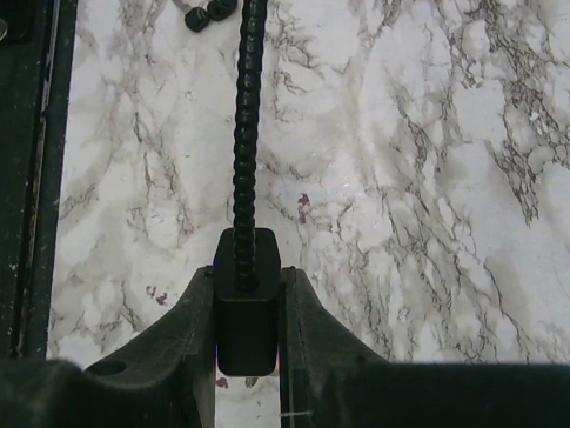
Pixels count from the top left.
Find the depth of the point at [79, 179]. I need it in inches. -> 15.6in.
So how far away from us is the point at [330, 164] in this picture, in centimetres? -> 37.7cm.
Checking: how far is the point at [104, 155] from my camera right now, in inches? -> 15.7in.
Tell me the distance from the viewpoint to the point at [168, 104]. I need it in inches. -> 16.1in.
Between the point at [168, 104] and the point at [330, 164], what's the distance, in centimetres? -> 15.5cm.
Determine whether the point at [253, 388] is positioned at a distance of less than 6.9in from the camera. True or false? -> False.
